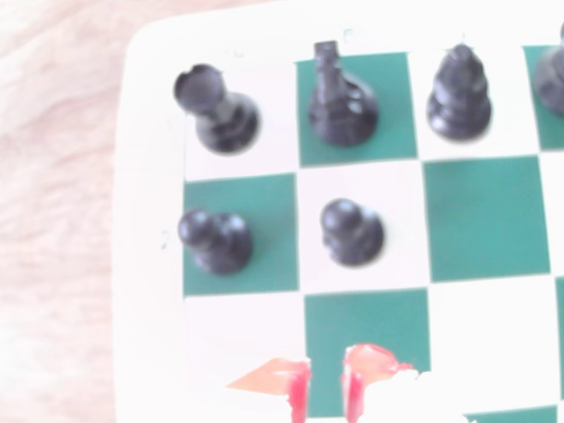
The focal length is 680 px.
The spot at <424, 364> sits 185 millimetres from the camera.
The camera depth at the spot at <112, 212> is 219 millimetres.
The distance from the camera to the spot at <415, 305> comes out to 190 millimetres.
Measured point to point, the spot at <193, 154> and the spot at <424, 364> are 98 millimetres apart.
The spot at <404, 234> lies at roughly 195 millimetres from the camera.
